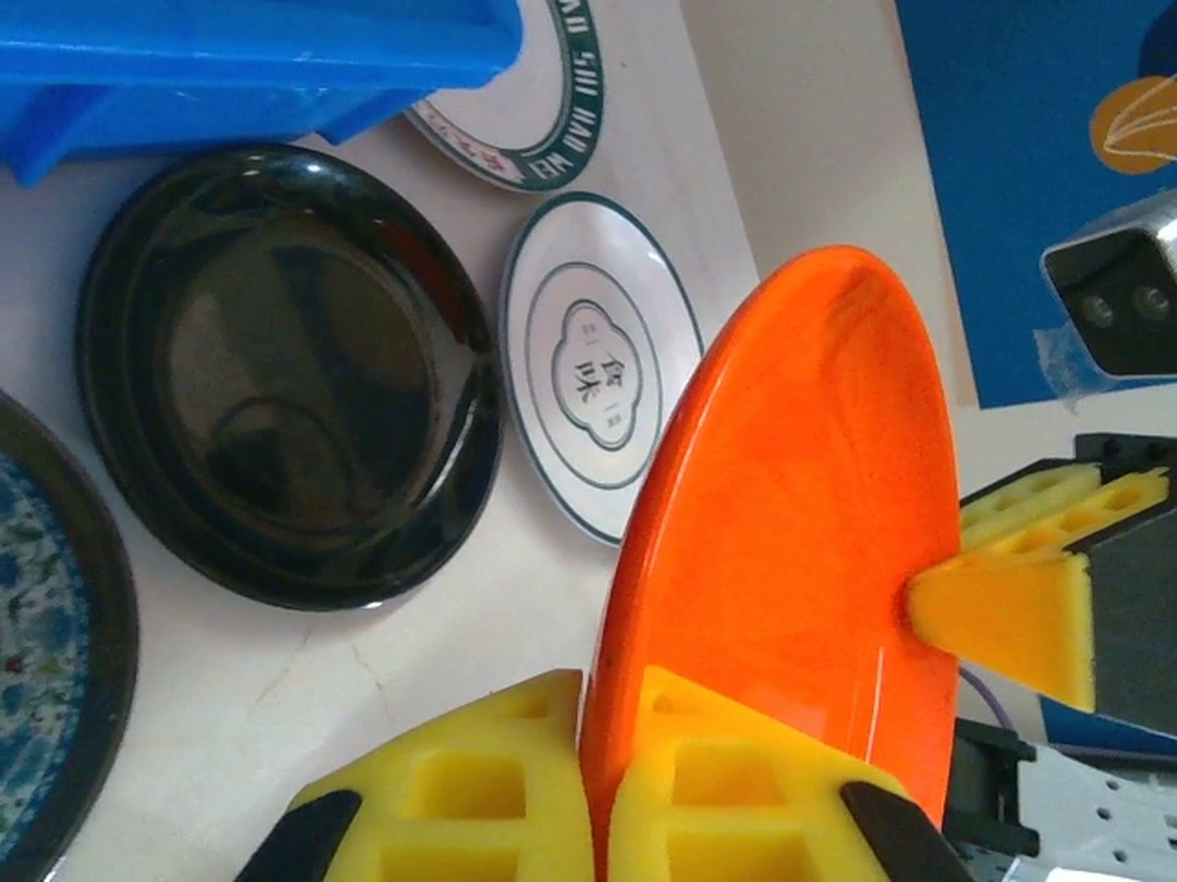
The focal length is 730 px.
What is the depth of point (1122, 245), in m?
0.179
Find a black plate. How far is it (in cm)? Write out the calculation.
Position in the image: (287, 375)
Edge pixels: (250, 150), (326, 608)
Size in the image = √((326 - 250)² + (608 - 150)²) = 464 px
Physical size ≈ 14.1 cm
Distance from the camera = focal length · physical size / size in the image = 730 · 14.1 / 464 = 22.2 cm
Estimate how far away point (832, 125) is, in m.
0.581
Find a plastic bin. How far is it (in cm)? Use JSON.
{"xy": [103, 78], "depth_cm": 12.3}
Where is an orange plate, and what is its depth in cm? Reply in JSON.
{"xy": [799, 495], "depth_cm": 14.4}
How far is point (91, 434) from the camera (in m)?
0.179
